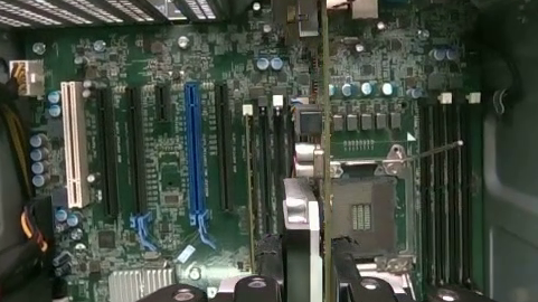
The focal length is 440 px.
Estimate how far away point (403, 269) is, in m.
0.32
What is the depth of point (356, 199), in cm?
31.5
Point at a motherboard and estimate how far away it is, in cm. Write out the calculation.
Position in the image: (173, 130)
Edges: (34, 178), (480, 127)
Apparent size = √((480 − 34)² + (178 − 127)²) = 449 px
Actual size ≈ 31.5 cm
Depth = focal length × actual size / apparent size = 440 × 31.5 / 449 = 30.9 cm
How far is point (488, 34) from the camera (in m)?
0.30
